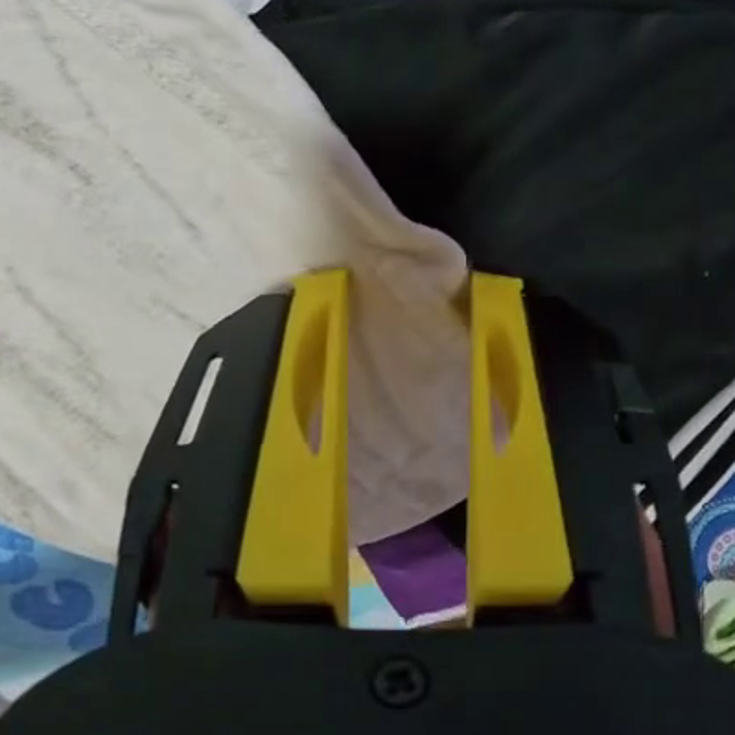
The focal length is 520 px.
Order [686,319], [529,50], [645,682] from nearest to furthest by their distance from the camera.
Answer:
[645,682] < [529,50] < [686,319]

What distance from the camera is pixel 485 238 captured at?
19.0cm

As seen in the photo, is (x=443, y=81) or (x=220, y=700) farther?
(x=443, y=81)

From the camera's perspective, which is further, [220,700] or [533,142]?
[533,142]

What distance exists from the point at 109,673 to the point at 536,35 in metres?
0.21

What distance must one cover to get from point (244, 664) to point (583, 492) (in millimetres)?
51

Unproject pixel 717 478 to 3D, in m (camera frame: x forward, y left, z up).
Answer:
(0.285, -0.220, -0.078)

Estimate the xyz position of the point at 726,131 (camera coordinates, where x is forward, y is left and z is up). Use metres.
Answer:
(0.194, -0.173, 0.108)

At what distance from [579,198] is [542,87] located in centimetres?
4.7

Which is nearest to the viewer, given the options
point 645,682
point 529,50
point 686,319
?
point 645,682

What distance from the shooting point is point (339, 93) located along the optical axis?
163mm

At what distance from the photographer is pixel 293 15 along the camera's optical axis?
0.16m

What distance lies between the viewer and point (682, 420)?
27.3 cm

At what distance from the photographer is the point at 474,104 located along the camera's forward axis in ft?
0.55

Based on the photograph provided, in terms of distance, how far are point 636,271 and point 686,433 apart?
12.0 centimetres

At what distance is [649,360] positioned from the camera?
9.82 inches

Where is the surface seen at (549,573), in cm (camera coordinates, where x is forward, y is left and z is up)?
(6.4, -2.3, -2.8)

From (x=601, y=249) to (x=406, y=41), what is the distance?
0.12 metres

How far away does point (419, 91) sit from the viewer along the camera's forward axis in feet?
0.54

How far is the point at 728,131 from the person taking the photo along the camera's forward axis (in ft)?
0.64

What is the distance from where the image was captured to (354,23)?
158mm

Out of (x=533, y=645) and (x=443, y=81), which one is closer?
(x=533, y=645)

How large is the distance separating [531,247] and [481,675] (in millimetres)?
173
